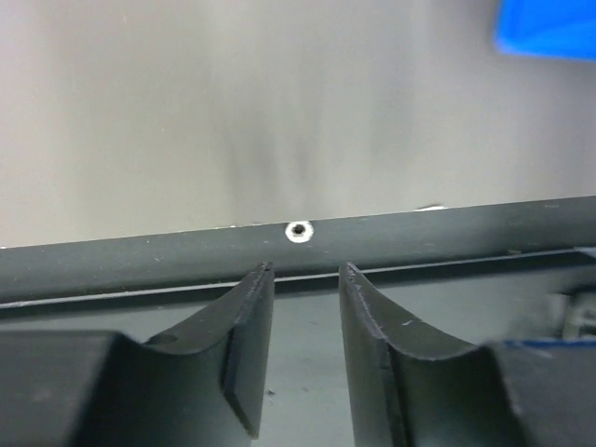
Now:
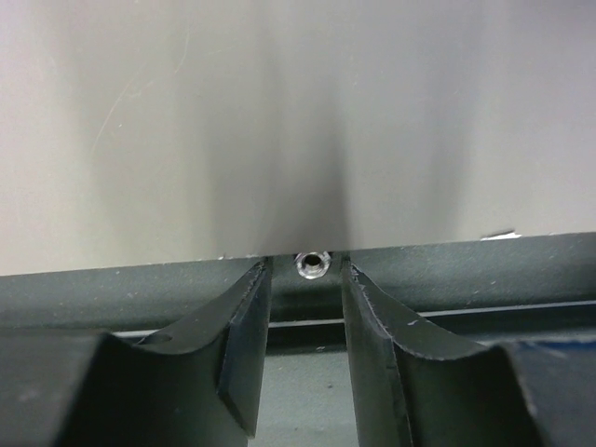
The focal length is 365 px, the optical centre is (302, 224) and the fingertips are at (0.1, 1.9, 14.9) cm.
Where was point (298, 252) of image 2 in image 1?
[288, 222]
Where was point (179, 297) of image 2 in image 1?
[196, 260]
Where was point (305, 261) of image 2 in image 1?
[294, 229]
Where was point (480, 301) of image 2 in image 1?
[421, 258]
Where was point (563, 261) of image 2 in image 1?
[478, 227]
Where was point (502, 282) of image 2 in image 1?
[436, 244]
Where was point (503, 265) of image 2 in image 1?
[435, 231]
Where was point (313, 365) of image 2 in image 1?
[298, 306]
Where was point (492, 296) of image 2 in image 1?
[429, 255]
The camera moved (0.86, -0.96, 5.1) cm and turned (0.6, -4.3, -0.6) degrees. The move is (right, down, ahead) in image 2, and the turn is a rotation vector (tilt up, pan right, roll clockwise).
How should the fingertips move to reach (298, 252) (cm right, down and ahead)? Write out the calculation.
Match in image 1: (288, 222)
Lens distortion: small
With the camera's turn undone = (288, 222) rotated by (-0.6, 4.3, 0.6) degrees = (315, 226)
Shift in y = 226 - 252 = -26 px
Pixels from centre = 226 - 224 = 2 px
Depth = (focal length * move down - pixels from centre * move ahead) / shift = (365 * (-0.96) - 2 * 5.1) / (-26) = (-350.4 - 10.2) / (-26) = -360.6 / (-26) = 13.9 cm
Right of the camera = (x - centre x) * depth / focal length = (298 - 302) * 13.9 / 365 = -0.2 cm
Down from the camera = (y - centre y) * depth / focal length = (252 - 224) * 13.9 / 365 = 1.1 cm
From the fingertips = (right, down, depth) - fingertips = (-0.2, 1.1, 13.9) - (0.1, 1.9, 14.9) = (-0.3, -0.8, -1.0) cm
Would closing now pinch that exact spot? maybe
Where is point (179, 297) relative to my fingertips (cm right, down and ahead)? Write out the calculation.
Match in image 1: (196, 260)
Lens distortion: small
With the camera's turn undone = (196, 260) rotated by (-0.6, 4.3, 0.6) degrees = (225, 262)
Shift in x = 225 - 179 = 46 px
Pixels from centre = 225 - 302 = -77 px
Depth = (focal length * move right - pixels from centre * move ahead) / shift = (365 * 0.86 - (-77) * 5.1) / 46 = (313.9 - (-392.7)) / 46 = 706.6 / 46 = 15.4 cm
Right of the camera = (x - centre x) * depth / focal length = (179 - 302) * 15.4 / 365 = -5.2 cm
Down from the camera = (y - centre y) * depth / focal length = (297 - 224) * 15.4 / 365 = 3.1 cm
From the fingertips = (right, down, depth) - fingertips = (-5.2, 3.1, 15.4) - (0.1, 1.9, 14.9) = (-5.3, 1.2, 0.5) cm
Would closing now pinch that exact spot? no
